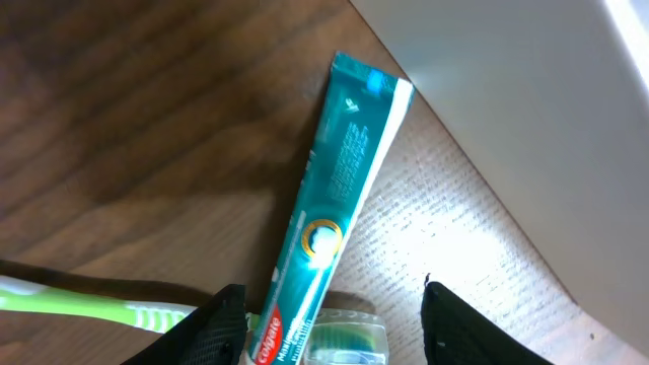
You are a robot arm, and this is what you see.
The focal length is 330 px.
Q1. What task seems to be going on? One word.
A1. Grasping

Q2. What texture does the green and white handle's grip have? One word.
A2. Ribbed

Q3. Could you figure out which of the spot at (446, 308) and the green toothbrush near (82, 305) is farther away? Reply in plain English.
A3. Between the spot at (446, 308) and the green toothbrush near (82, 305), the greater distance from the camera belongs to the green toothbrush near (82, 305).

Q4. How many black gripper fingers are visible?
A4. There are two black gripper fingers visible.

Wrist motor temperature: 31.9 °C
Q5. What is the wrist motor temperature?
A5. The wrist motor temperature is 31.9 °C.

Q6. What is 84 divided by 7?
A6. 84 divided by 7 is 12.

